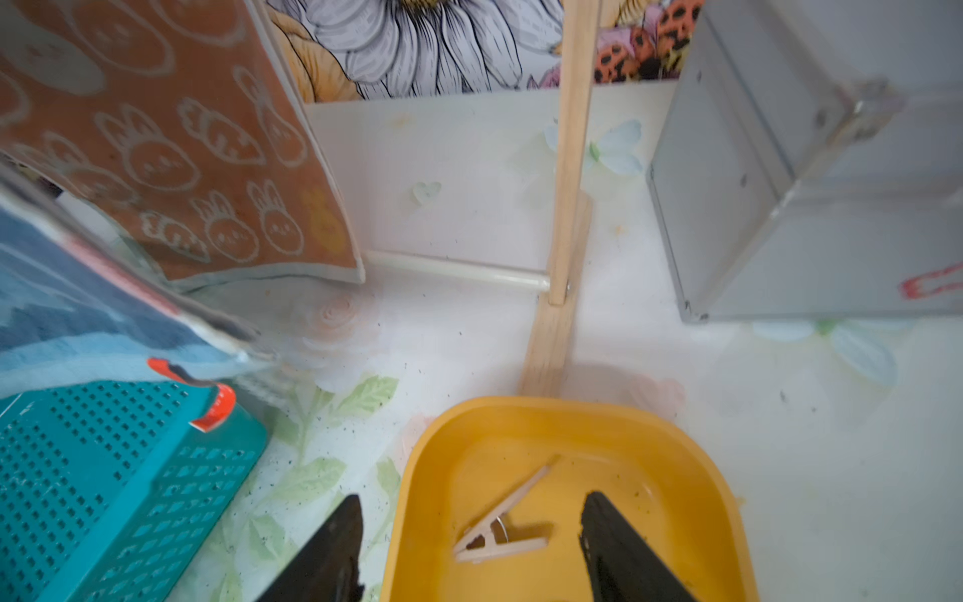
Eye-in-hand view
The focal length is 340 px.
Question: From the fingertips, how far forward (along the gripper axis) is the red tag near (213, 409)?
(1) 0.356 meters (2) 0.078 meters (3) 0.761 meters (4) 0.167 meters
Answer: 2

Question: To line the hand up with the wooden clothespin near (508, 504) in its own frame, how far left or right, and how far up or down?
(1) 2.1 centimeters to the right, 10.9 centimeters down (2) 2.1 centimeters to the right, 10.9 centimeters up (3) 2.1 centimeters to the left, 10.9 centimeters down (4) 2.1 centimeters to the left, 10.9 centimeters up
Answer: 1

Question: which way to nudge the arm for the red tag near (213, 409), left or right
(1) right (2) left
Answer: 2

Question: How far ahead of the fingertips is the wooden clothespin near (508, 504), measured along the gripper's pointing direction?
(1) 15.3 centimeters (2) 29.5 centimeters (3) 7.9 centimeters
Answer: 3

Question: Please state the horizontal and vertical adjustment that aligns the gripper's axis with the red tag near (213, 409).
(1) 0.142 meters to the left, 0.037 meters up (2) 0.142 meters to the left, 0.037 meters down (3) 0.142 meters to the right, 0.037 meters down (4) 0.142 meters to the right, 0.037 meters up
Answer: 2

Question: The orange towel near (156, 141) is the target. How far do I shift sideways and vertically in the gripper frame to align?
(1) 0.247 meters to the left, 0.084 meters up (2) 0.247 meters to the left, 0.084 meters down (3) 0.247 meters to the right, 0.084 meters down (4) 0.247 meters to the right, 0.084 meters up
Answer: 1

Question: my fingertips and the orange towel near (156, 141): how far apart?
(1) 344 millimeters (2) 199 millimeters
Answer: 1

